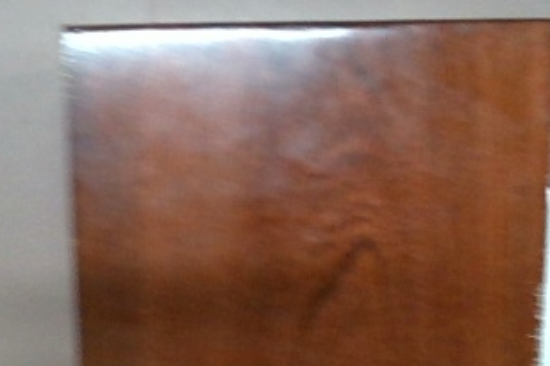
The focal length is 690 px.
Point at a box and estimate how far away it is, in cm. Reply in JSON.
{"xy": [309, 325], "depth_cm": 37.5}
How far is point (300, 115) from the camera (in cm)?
35.9
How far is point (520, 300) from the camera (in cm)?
37.3
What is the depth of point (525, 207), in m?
0.365
